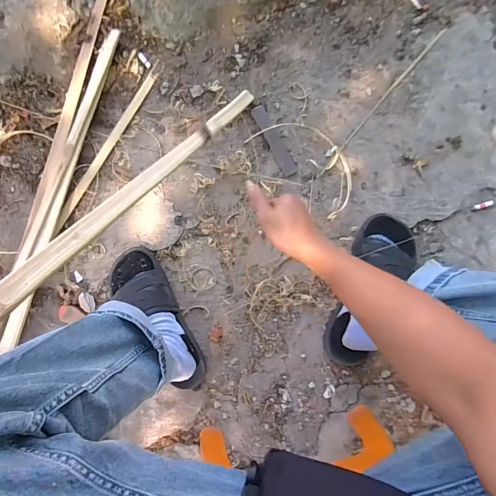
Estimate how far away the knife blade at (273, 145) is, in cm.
72.4
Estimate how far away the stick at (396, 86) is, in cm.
70.8
